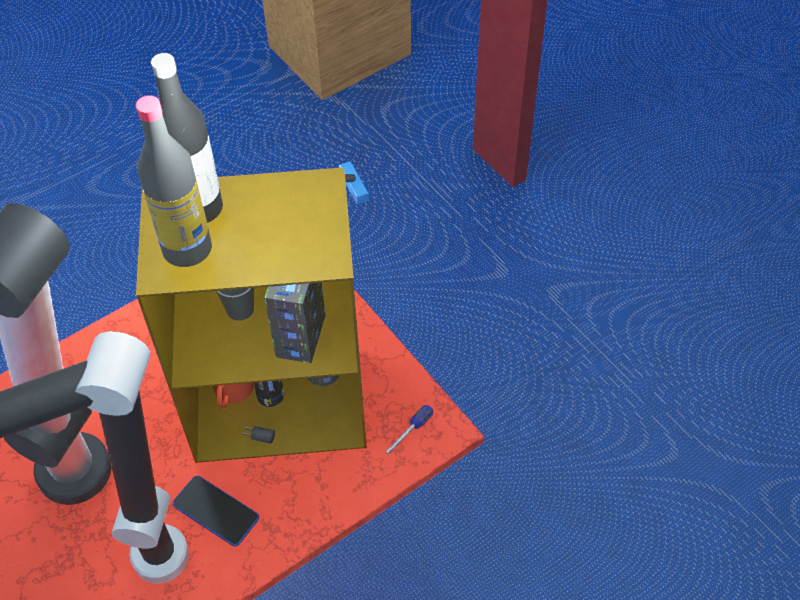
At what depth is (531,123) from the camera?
3.43 metres

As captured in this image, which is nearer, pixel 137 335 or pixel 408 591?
pixel 137 335

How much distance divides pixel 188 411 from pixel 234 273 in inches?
17.67

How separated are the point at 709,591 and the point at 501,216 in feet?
4.33

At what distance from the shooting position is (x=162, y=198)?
5.086 ft

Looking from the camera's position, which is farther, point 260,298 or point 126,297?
point 126,297

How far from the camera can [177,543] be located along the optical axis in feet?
6.42

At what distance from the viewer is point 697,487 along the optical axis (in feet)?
9.86

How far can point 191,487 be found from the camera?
204.9cm

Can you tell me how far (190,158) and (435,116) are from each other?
2343 millimetres

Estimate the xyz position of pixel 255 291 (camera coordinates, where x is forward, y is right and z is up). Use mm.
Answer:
(1979, -255, 15)

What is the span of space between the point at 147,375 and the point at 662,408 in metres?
1.56

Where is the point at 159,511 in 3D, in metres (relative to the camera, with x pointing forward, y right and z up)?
(1.822, -0.391, -0.344)

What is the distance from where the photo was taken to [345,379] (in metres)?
2.18

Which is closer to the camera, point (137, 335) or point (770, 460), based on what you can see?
point (137, 335)

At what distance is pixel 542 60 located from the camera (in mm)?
3970

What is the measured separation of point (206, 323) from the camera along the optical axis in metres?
1.94
